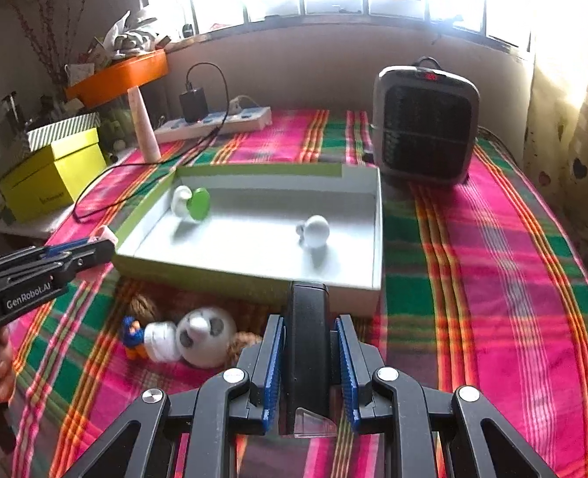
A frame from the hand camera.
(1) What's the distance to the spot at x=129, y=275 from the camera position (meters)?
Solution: Somewhere near 0.227 m.
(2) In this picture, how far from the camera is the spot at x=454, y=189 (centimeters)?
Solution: Depth: 28.0 cm.
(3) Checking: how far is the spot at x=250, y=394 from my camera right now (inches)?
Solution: Around 2.8 in.
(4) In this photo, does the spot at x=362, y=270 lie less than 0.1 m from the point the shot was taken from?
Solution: no
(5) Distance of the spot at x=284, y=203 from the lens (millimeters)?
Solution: The depth is 279 mm.
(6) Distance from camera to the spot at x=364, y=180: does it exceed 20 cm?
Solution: yes
